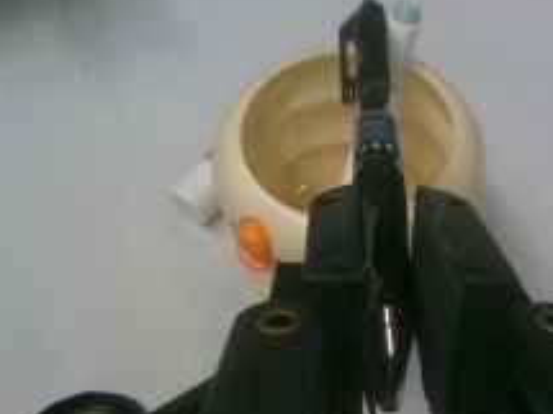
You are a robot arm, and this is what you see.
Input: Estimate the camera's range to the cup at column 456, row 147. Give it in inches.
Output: Roughly 8 in.
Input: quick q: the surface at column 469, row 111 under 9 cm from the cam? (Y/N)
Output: N
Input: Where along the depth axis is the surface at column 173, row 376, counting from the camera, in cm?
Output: The surface at column 173, row 376 sits about 27 cm away.
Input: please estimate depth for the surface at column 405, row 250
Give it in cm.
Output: I'd say 10 cm.
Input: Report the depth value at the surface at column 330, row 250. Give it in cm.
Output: 8 cm, roughly.
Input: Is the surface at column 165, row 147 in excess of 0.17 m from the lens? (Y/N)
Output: Y
